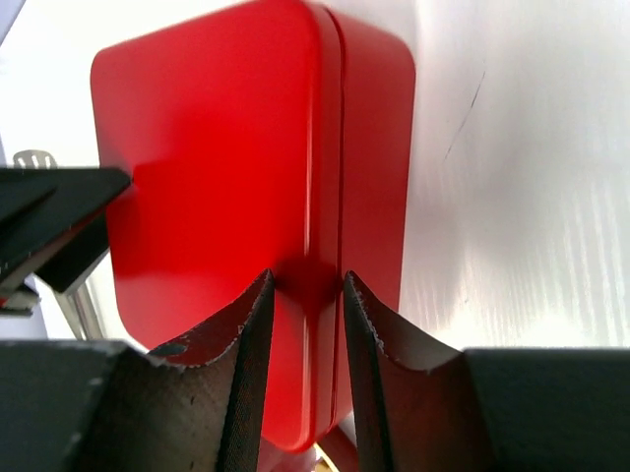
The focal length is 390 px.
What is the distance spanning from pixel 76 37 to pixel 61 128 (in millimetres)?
114

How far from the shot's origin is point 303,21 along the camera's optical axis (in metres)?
0.12

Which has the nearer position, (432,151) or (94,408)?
(94,408)

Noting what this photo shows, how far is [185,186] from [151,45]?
2.71 inches

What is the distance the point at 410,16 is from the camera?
0.17 metres

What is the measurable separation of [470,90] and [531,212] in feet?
0.18

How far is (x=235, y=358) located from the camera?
0.07 m

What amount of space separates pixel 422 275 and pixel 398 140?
6.5 centimetres

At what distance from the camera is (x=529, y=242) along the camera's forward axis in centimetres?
15.2

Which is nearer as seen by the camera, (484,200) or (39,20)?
(484,200)

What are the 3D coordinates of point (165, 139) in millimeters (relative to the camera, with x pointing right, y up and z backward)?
(-72, 46, -184)

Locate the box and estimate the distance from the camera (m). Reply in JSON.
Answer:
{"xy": [217, 147], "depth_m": 0.160}

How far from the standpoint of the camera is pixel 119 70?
0.20m

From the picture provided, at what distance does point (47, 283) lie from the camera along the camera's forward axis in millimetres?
251

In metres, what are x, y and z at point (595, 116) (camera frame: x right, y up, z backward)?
(0.096, 0.041, -0.131)

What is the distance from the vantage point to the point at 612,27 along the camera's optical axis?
12.5 cm

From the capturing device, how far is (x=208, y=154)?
0.16 m

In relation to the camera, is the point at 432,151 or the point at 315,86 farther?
the point at 432,151
